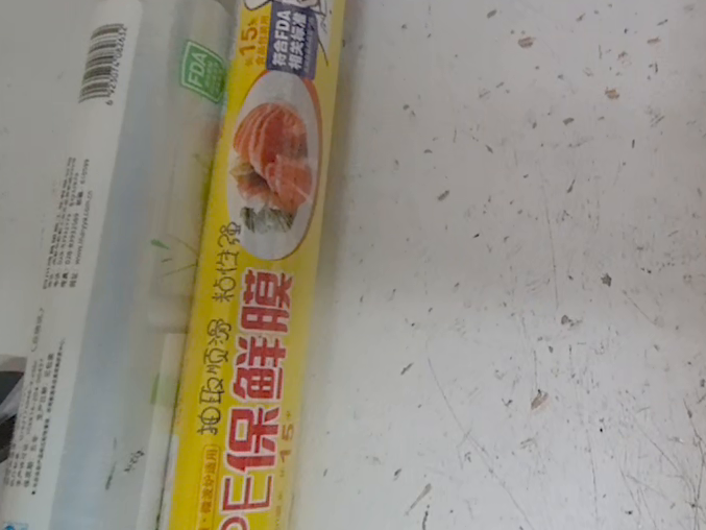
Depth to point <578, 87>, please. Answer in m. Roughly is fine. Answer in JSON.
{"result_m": 0.30}
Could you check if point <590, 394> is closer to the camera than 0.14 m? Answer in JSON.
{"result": false}
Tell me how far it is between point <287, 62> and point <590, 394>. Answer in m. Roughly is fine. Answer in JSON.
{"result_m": 0.17}
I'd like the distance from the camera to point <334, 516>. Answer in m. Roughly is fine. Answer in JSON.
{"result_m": 0.29}
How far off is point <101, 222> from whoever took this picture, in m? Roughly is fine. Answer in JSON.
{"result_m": 0.28}
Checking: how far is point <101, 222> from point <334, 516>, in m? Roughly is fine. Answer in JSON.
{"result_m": 0.13}
